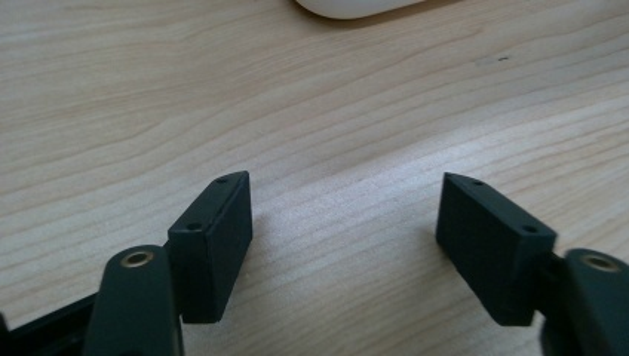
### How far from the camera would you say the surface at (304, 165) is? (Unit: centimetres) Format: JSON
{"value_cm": 12.3}

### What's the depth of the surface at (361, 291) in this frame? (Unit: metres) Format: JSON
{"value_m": 0.102}

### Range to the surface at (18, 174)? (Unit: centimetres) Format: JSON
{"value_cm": 12.1}

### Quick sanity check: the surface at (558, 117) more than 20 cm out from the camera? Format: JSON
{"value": false}

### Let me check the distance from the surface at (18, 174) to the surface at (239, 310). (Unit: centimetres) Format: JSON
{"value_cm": 10.1}

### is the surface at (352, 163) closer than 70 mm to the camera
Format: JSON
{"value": false}

